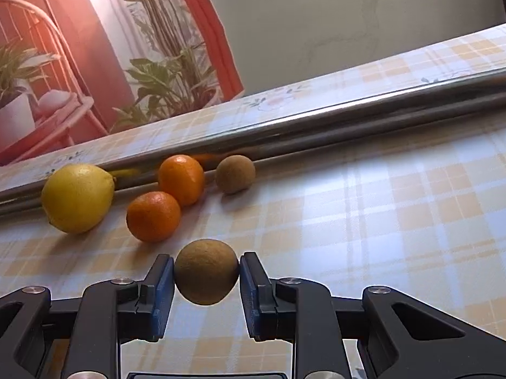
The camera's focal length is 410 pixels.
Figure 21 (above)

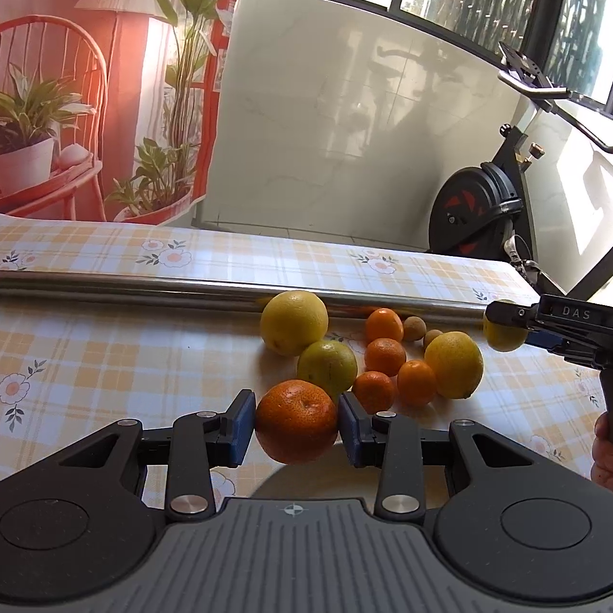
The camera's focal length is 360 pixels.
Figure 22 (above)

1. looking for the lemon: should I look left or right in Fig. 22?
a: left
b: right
b
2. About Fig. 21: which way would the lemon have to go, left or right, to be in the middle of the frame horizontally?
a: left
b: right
b
